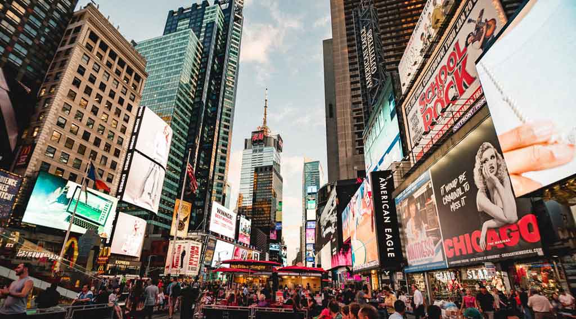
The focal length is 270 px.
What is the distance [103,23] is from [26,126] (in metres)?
26.8

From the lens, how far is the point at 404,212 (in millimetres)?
20031

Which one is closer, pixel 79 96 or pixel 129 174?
pixel 129 174

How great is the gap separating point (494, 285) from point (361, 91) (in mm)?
62224

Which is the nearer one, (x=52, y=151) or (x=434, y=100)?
(x=434, y=100)

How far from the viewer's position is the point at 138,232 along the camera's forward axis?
153ft

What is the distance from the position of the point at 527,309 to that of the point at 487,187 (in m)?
4.30

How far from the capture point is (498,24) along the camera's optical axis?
1241 cm

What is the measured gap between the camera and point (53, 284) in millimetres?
9070

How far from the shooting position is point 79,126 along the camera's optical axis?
157ft

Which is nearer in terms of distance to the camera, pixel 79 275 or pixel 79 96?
pixel 79 275

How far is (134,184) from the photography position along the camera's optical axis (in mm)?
39438

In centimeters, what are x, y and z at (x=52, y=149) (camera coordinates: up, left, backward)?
(162, 3777, -4284)

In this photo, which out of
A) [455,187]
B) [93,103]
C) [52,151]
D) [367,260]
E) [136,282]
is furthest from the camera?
[93,103]

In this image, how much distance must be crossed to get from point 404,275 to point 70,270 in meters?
21.4

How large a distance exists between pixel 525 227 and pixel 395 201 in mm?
13042

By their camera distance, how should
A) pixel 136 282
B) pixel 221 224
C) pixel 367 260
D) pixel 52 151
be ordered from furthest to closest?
pixel 221 224 > pixel 52 151 > pixel 367 260 > pixel 136 282

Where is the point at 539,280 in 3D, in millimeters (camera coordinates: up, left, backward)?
(-4179, -8699, -9250)

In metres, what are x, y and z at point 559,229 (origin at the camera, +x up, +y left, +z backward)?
(-2.14, -8.35, -8.22)

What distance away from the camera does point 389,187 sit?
76.9 ft

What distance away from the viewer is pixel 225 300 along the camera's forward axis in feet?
50.4

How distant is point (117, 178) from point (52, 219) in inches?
826

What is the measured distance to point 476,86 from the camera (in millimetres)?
13398
